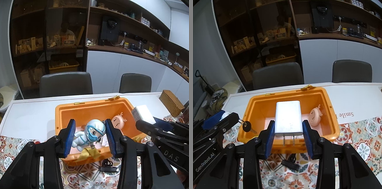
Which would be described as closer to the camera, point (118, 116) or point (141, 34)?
point (118, 116)

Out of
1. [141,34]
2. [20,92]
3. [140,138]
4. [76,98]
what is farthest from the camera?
[141,34]

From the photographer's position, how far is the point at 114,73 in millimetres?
1041

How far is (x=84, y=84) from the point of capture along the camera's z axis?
0.640 metres

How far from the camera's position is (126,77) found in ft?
2.137

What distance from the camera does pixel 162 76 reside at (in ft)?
4.662

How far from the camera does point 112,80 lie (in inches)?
43.01

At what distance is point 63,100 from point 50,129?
21.5cm

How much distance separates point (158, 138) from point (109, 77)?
1.014 meters

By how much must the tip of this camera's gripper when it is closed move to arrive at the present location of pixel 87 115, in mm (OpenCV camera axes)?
(-22, 43, 225)

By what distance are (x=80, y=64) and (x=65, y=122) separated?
874 mm

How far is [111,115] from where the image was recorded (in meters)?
0.407

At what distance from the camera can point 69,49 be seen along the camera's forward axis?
1208 mm

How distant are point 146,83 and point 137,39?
105.4cm

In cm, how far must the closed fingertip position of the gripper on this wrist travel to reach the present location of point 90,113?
22.8

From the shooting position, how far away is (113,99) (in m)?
0.362

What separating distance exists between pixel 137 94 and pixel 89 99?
41.2 centimetres

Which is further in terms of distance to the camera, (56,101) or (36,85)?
(36,85)

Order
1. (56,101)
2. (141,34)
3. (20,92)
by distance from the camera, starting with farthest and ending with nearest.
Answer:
(141,34) → (20,92) → (56,101)

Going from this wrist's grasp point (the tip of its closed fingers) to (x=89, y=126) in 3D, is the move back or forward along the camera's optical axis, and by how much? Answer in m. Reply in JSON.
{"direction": "back", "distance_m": 0.021}

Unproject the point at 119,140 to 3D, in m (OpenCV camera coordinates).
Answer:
(0.024, 0.043, 0.074)

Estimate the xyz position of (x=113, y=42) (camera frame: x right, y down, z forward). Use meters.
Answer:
(0.299, -0.791, 1.184)

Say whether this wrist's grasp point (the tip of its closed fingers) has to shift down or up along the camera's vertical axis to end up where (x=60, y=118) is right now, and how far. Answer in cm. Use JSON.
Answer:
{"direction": "down", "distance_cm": 3.8}

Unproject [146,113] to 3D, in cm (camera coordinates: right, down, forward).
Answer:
(9.9, 3.4, 14.7)

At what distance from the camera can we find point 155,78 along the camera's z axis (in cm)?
136.1

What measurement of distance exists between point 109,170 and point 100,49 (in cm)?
92.6
